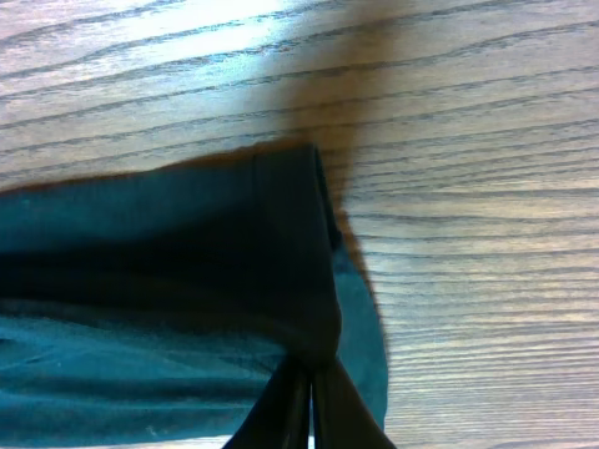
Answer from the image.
farther from camera: the spot at <555, 206> than the spot at <45, 389>?
Options: No | Yes
No
Which has the larger distance to the camera, the spot at <393, 414> or the spot at <589, 86>?
Options: the spot at <589, 86> | the spot at <393, 414>
the spot at <393, 414>
depth from camera for the spot at <579, 286>
Options: 31 cm | 5 cm | 17 cm | 9 cm
17 cm
What is the depth value of the spot at <575, 157>?
Options: 86 cm | 47 cm | 25 cm | 14 cm
14 cm
The spot at <478, 127> to the spot at <575, 157>, how far?
Options: 4 cm | 2 cm
4 cm
